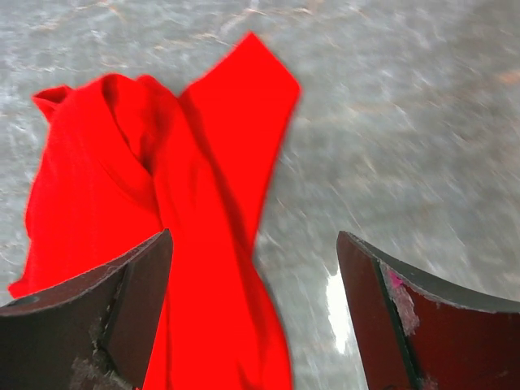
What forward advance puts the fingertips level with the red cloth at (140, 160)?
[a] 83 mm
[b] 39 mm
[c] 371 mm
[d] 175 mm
[a] 83 mm
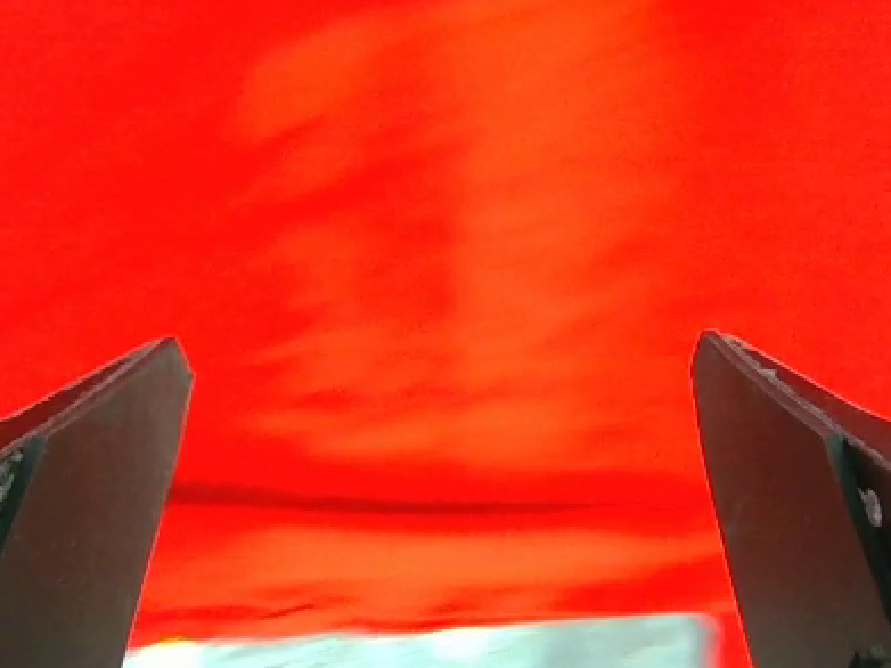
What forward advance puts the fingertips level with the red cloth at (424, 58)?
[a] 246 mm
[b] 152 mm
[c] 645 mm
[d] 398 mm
[b] 152 mm
